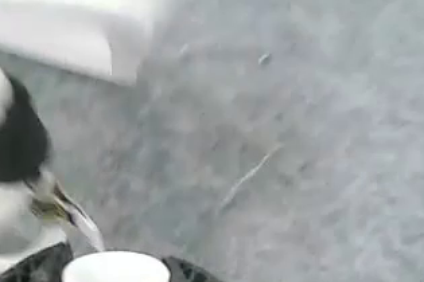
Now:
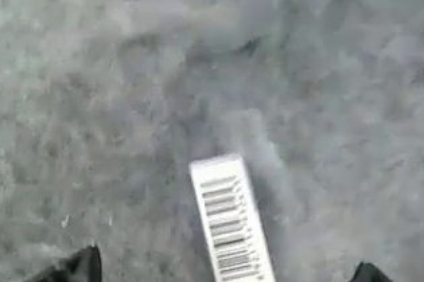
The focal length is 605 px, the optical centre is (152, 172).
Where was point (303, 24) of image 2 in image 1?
out of view
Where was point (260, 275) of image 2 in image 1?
out of view
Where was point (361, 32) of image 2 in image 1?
out of view
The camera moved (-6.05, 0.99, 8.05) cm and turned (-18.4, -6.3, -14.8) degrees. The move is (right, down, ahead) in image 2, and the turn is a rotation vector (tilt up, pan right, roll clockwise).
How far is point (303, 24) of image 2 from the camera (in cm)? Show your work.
Same point in image 1: out of view, so can't triangulate
Estimated depth: about 18.4 cm
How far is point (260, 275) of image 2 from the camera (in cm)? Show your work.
Same point in image 1: out of view, so can't triangulate
Estimated depth: about 16.8 cm
